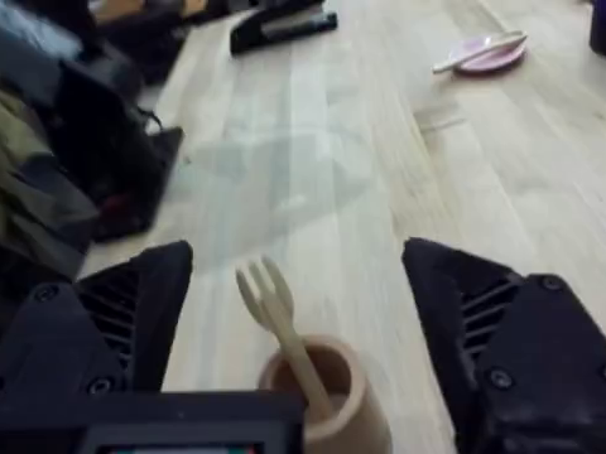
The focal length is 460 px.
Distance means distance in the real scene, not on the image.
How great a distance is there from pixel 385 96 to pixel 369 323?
0.307m

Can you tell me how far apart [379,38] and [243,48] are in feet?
0.769

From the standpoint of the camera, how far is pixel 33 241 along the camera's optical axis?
4.929 ft

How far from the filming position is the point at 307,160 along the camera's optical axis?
0.486 m

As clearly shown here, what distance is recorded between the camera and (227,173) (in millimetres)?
516

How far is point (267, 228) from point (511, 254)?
0.676 ft

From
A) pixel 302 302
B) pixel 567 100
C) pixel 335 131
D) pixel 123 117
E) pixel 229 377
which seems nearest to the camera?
pixel 229 377

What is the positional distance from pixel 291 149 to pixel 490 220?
23.6cm

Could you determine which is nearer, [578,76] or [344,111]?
[578,76]

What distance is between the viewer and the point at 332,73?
0.617 meters

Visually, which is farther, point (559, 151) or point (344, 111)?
point (344, 111)

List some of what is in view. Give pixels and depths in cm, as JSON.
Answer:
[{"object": "wooden fork", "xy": [279, 323], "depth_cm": 24.5}]

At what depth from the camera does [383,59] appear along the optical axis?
0.602m

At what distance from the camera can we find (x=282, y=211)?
0.439 m

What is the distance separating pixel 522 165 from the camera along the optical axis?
1.269ft

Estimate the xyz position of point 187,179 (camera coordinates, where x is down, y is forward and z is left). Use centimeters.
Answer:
(-5.5, 53.1, 13.4)

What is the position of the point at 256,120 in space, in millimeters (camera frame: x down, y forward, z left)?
(-136, 585, 59)

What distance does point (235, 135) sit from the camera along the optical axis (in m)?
0.572
